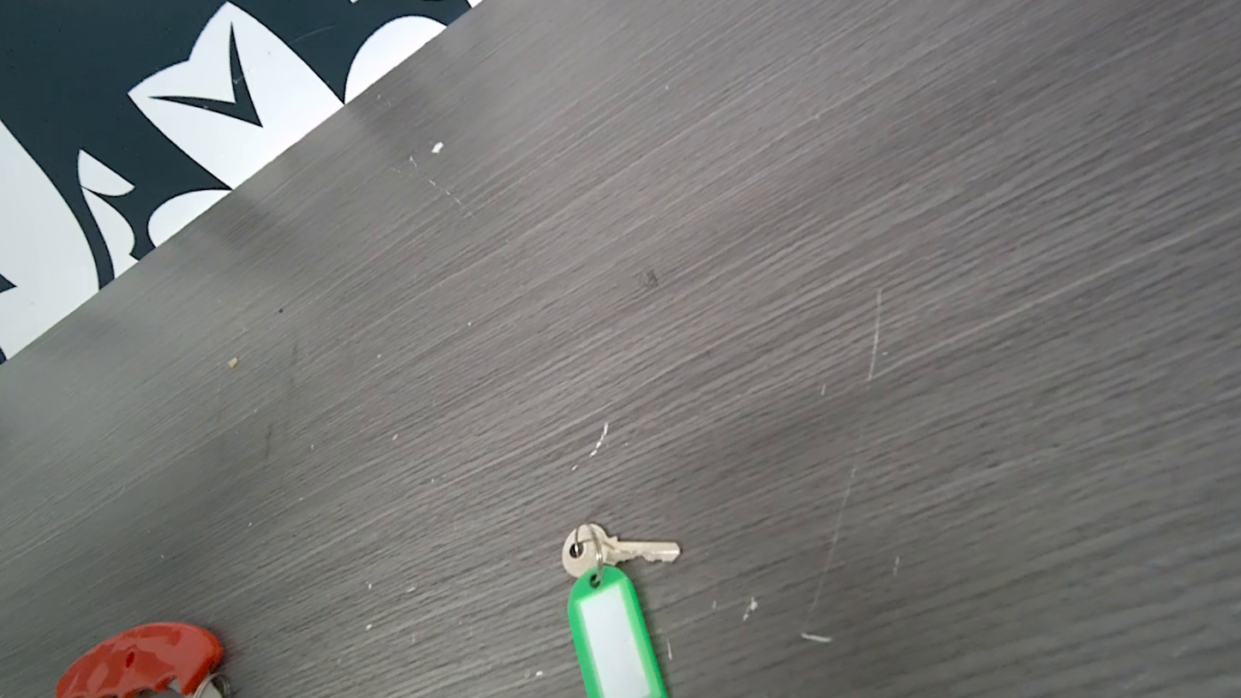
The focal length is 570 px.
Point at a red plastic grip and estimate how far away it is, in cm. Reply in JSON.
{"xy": [159, 656], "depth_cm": 24.5}
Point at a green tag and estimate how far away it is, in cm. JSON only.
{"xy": [605, 613], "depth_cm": 16.8}
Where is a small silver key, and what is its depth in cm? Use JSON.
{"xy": [593, 549], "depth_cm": 18.0}
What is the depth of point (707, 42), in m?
0.254
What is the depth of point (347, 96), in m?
0.427
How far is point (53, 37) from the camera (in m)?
0.367
